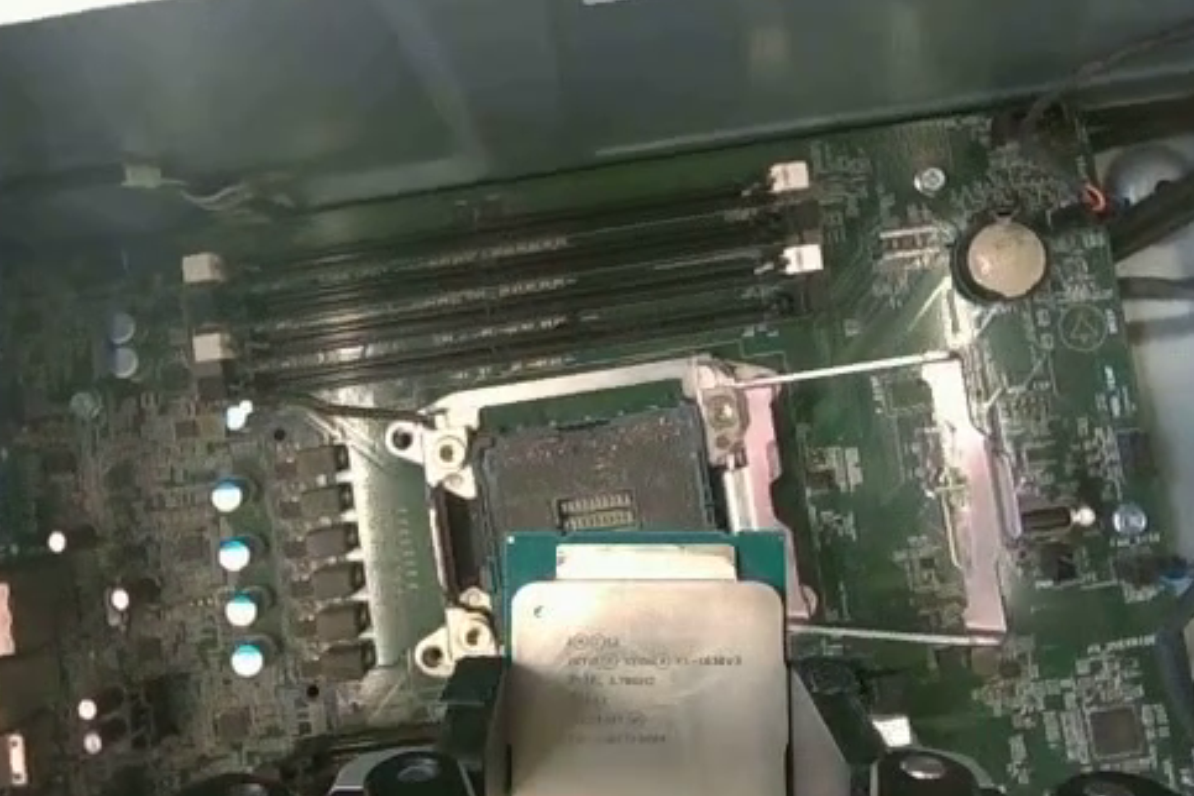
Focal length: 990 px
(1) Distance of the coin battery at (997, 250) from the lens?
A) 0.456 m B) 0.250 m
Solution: B) 0.250 m
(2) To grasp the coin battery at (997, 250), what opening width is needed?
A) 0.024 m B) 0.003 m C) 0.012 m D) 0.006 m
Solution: A) 0.024 m
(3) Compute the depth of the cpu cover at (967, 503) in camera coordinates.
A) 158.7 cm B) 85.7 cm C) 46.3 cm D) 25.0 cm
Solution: D) 25.0 cm
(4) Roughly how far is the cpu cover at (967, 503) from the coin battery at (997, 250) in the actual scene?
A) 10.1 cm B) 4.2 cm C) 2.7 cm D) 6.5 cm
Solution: D) 6.5 cm
